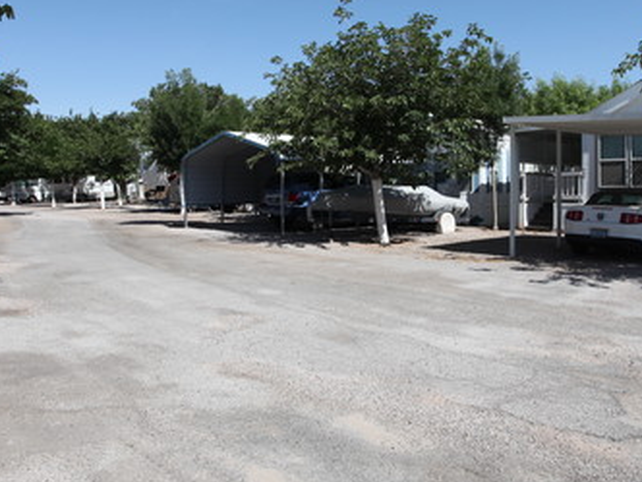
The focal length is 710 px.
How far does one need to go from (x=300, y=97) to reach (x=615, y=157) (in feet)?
33.9

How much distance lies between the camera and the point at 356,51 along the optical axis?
16.5m

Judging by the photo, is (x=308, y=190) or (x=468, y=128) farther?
(x=308, y=190)

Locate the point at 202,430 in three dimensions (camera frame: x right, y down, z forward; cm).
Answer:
(-76, 121, 465)

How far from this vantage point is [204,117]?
1404 inches

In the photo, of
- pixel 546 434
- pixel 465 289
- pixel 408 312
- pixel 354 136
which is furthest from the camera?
pixel 354 136

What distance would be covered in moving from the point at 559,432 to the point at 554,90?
39.4 meters

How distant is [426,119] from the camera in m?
16.1

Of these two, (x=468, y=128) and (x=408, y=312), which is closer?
(x=408, y=312)

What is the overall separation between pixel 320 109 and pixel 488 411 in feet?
41.2

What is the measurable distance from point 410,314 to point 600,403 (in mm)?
3504

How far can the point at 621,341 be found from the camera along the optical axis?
7203 millimetres

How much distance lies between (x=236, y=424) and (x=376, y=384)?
1348mm

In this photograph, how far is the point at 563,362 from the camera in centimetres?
635

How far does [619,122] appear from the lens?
13389 mm

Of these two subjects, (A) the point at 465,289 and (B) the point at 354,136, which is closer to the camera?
(A) the point at 465,289

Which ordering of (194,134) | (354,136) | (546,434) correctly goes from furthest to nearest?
(194,134) > (354,136) > (546,434)

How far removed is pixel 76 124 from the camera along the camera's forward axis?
6373 cm

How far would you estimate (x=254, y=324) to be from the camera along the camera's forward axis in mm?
7994

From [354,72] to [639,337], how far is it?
422 inches

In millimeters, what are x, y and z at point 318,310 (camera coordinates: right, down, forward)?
(-34, 846, 8831)

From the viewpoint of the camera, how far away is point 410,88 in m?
16.1

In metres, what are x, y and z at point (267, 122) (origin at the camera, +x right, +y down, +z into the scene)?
(-1.36, -3.04, 17.97)
